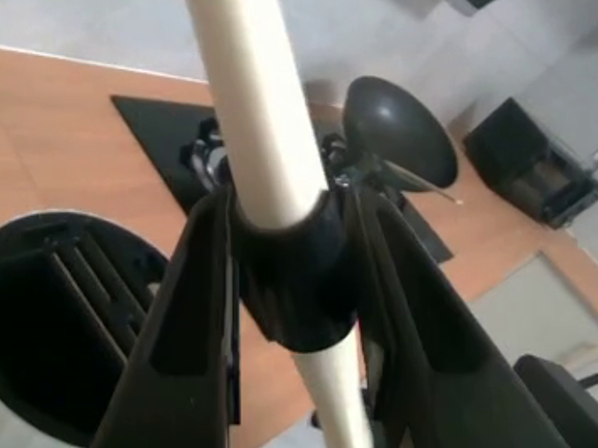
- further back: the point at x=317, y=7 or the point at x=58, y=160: point at x=317, y=7
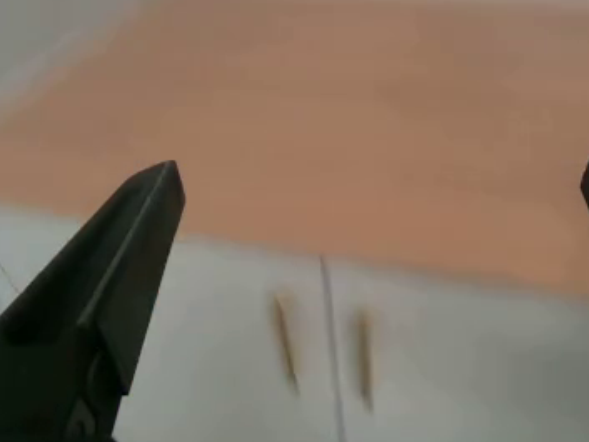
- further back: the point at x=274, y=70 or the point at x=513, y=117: point at x=274, y=70
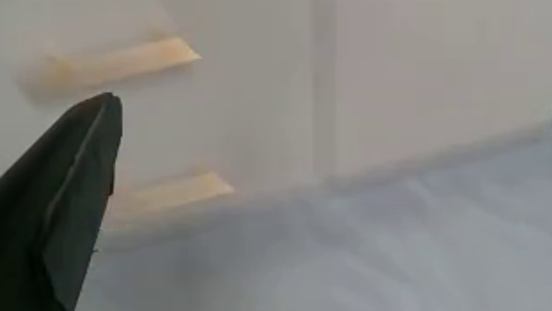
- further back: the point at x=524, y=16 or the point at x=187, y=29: point at x=524, y=16
